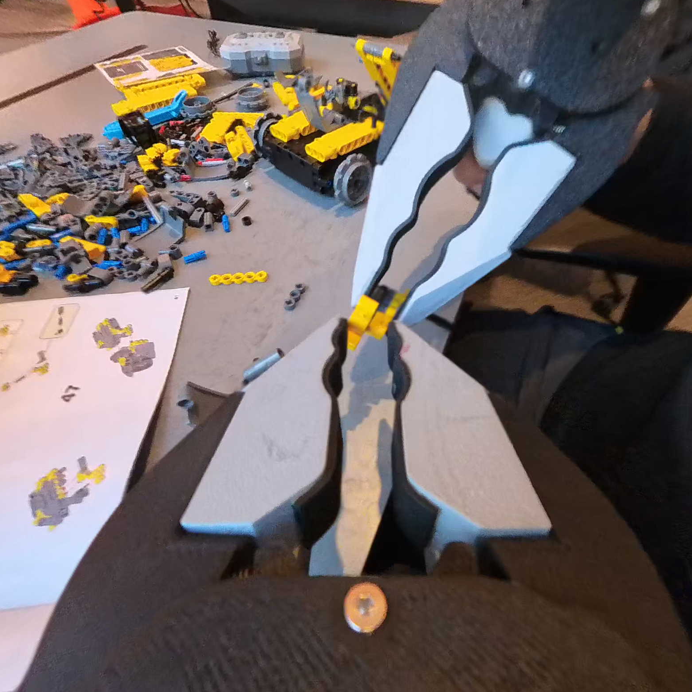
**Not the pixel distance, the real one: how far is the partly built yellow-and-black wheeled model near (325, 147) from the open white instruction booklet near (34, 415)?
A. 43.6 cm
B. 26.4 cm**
B. 26.4 cm

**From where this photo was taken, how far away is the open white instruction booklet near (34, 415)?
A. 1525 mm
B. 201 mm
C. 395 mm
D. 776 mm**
B. 201 mm

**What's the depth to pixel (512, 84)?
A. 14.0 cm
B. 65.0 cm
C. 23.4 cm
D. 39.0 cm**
A. 14.0 cm

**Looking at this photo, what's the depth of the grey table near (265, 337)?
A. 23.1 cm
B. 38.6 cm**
A. 23.1 cm

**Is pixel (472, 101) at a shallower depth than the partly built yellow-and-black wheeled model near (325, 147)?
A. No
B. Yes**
B. Yes

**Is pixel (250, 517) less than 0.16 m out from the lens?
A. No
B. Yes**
B. Yes

